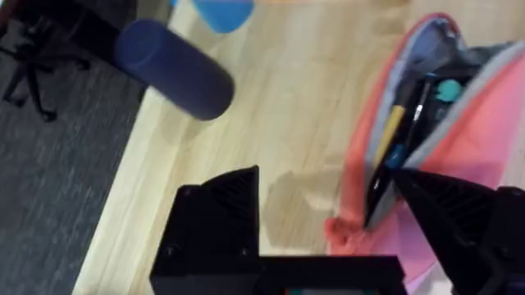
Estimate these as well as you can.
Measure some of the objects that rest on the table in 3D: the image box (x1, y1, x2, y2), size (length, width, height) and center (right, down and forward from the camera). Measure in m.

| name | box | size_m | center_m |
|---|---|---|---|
| dark blue cylindrical speaker | [115, 20, 235, 120] | [0.066, 0.058, 0.121] | [-0.086, -0.074, 0.325] |

